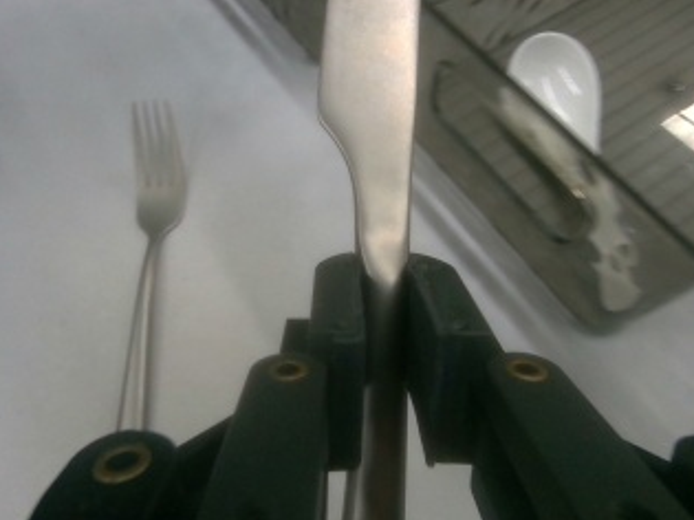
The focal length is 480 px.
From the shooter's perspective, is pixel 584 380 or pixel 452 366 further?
pixel 584 380

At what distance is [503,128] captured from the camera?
0.19 metres

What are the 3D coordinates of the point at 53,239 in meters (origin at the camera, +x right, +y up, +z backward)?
(-0.141, 0.010, -0.226)

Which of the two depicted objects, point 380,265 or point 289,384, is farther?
point 380,265

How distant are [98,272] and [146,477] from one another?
0.19 meters

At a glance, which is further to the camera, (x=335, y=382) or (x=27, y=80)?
(x=27, y=80)

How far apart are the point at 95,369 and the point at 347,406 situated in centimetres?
16.8

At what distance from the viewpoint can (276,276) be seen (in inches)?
8.46

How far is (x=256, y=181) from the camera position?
9.27 inches

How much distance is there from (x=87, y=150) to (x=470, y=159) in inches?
7.62

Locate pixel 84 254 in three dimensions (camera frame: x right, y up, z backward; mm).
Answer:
(-123, 3, -223)

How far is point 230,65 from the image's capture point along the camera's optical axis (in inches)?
10.51

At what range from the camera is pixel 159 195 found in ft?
0.77

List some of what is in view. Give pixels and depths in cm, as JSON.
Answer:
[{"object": "white spoon", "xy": [558, 71], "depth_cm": 22.8}]

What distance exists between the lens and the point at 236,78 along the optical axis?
26.3 centimetres

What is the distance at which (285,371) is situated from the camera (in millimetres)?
69

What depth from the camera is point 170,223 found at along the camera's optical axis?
8.95 inches

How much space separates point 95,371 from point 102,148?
11.7 centimetres
